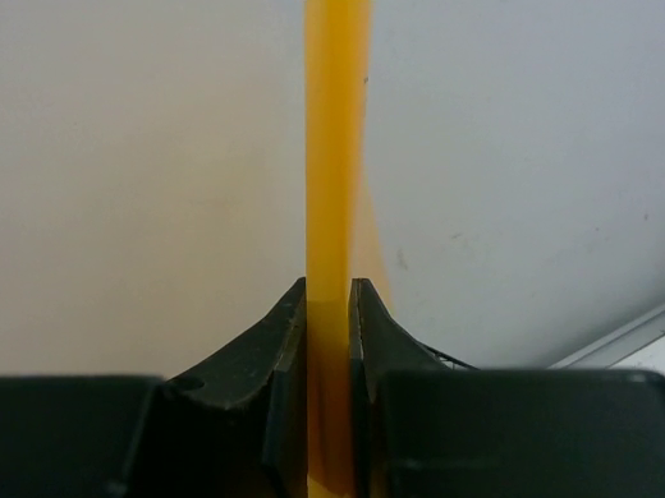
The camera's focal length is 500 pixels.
1. I want to know how far the spot at pixel (418, 203) is from the camera.
(1) 0.21 meters
(2) 2.10 meters
(3) 0.98 meters
(4) 0.46 meters
4
2. I want to know how far the spot at pixel (619, 170) is from the camera.
(1) 0.82 meters
(2) 0.58 meters
2
3. I want to know how far the spot at pixel (232, 310) is from the camera.
(1) 0.41 meters
(2) 0.66 meters
(3) 1.05 meters
(4) 0.26 meters
1
